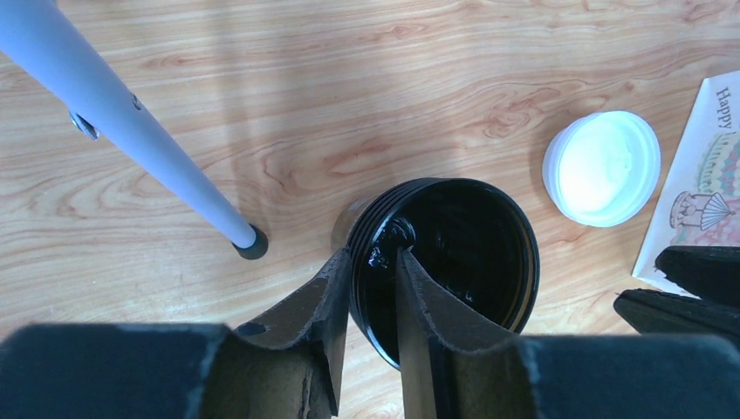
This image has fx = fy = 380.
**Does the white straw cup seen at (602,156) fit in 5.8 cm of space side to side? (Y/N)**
N.

